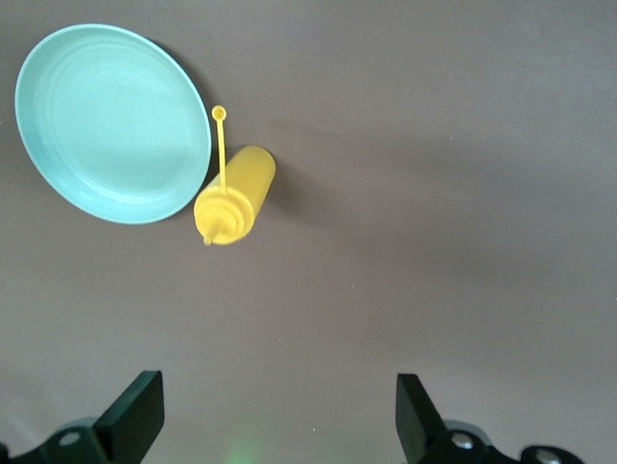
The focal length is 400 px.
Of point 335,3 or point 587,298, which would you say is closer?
point 335,3

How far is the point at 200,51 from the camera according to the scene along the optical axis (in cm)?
39.1

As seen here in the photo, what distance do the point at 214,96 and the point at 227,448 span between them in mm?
535

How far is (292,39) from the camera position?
1.259 feet

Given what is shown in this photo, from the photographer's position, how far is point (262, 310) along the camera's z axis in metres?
0.517

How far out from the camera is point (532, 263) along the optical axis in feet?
1.541

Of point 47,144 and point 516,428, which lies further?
point 516,428

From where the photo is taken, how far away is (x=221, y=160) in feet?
1.061

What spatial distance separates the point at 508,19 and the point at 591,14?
0.074 m

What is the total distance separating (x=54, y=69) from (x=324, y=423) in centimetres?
56.6

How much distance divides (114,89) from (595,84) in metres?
0.478

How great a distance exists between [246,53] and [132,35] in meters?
0.104

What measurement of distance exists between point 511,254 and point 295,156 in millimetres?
277

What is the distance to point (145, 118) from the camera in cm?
41.5

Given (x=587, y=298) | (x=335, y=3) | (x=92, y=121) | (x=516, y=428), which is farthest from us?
(x=516, y=428)

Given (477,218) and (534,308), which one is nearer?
(477,218)

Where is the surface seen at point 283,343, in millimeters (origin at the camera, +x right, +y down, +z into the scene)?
(-33, 151, 538)

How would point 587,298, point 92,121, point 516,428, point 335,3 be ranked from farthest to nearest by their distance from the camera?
point 516,428
point 587,298
point 92,121
point 335,3

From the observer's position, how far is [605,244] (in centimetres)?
45.6

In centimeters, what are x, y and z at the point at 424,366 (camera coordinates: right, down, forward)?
(16.0, 18.5, 54.2)

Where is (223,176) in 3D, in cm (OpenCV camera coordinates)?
(-6.7, -4.3, 31.5)

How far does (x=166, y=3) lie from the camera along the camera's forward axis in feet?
1.234

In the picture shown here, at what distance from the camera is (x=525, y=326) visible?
0.508 metres
